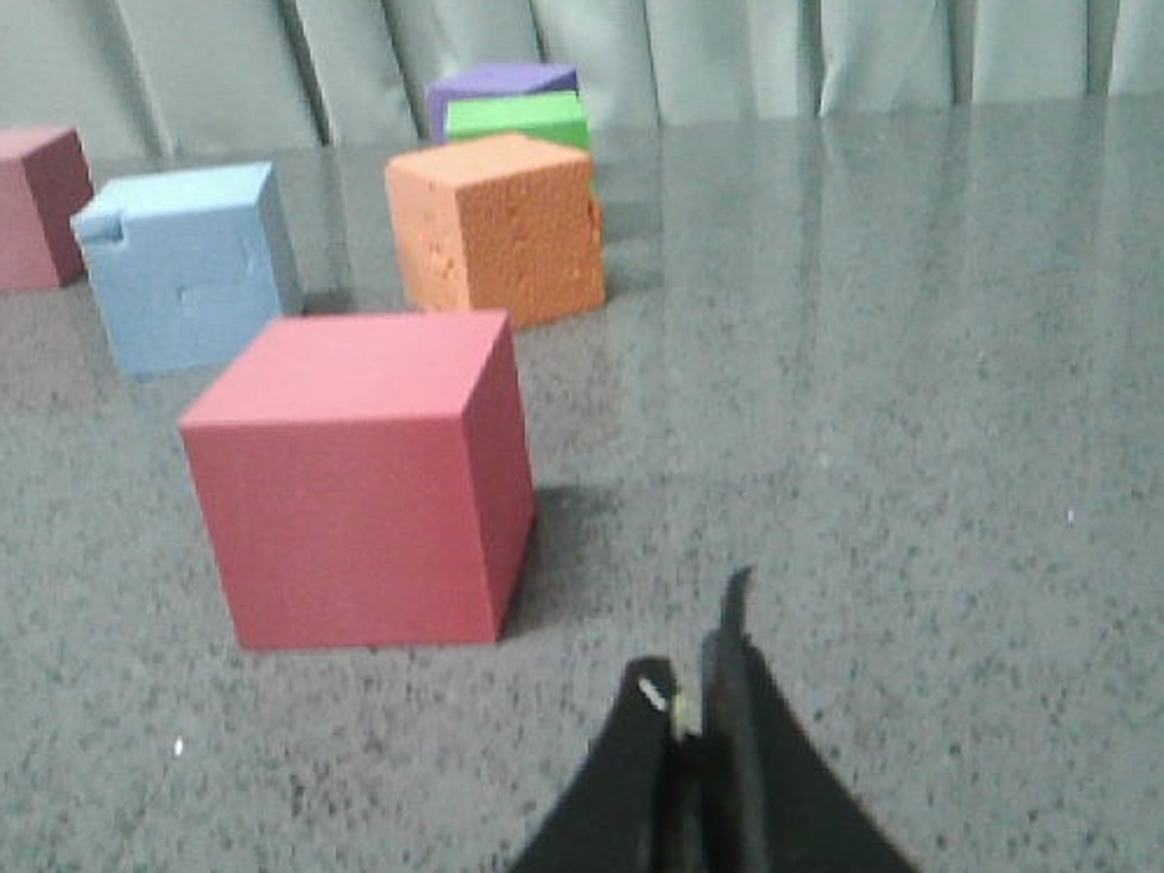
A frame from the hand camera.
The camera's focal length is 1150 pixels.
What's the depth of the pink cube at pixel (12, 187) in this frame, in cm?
About 51.1 cm from the camera.
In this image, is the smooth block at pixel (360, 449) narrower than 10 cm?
yes
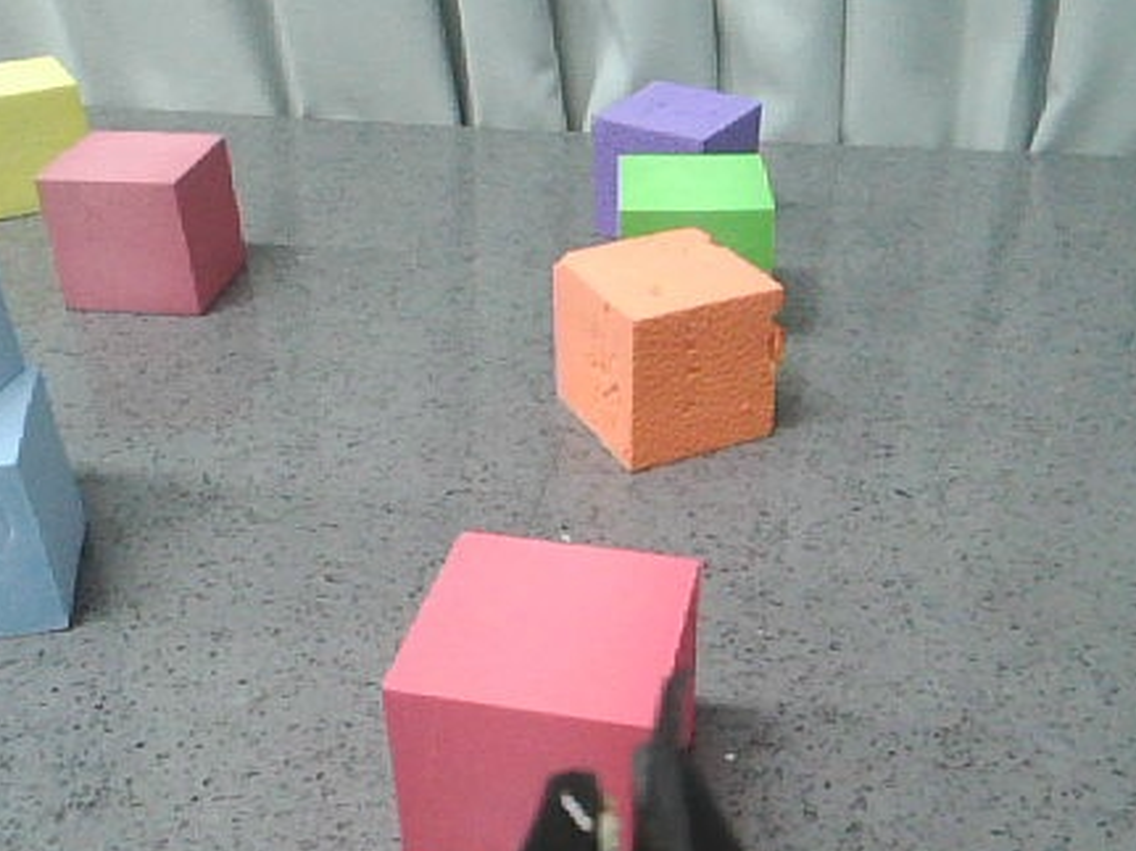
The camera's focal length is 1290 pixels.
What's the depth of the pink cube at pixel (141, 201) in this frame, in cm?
About 54.0 cm from the camera.
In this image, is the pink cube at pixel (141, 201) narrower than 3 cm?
no
